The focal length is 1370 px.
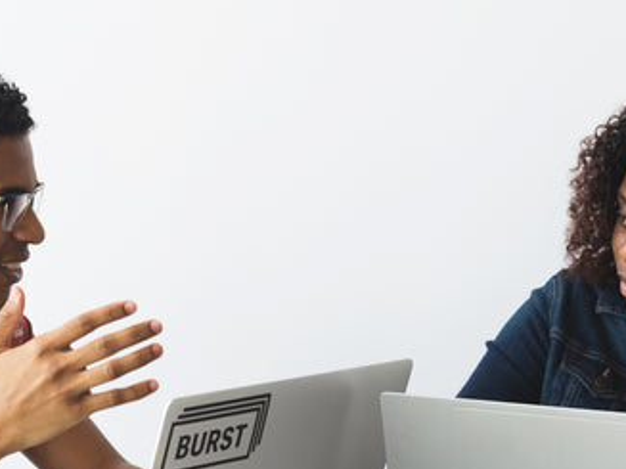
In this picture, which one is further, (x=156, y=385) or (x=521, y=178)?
(x=521, y=178)

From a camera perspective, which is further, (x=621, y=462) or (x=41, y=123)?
(x=41, y=123)

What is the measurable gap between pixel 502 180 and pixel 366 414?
46.0 inches

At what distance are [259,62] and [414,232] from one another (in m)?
0.47

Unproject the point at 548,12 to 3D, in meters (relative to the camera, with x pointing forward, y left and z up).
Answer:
(2.61, -0.44, 0.42)

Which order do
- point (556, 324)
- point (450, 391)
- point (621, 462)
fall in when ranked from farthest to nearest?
point (450, 391), point (556, 324), point (621, 462)

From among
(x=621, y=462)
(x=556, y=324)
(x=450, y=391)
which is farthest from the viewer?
(x=450, y=391)

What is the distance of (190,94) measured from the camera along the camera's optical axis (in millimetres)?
2823

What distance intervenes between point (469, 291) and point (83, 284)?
82 cm

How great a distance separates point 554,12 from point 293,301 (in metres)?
0.76

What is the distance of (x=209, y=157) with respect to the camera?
2.82 metres

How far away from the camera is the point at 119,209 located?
113 inches

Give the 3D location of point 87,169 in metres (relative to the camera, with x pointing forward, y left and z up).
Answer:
(2.88, 0.48, 0.14)

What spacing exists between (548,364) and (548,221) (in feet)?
1.42

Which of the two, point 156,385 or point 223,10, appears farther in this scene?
point 223,10

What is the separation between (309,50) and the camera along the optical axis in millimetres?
2757

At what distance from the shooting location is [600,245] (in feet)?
7.76

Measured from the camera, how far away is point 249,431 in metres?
1.38

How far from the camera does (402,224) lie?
2.71m

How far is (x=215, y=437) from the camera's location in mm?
1342

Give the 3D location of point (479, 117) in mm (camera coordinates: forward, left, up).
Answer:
(2660, -319, 223)

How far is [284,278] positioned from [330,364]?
20 centimetres

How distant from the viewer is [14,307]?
4.94 feet
